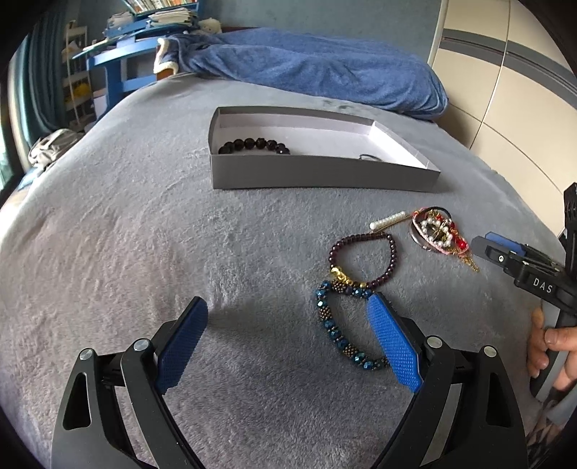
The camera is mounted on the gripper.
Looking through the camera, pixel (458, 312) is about 0.134 meters away.
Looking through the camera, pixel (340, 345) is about 0.112 meters away.
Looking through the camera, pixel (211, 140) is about 0.201 meters away.
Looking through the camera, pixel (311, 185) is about 0.216 meters away.
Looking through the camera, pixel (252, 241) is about 0.160 meters away.
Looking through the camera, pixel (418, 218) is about 0.207 meters away.
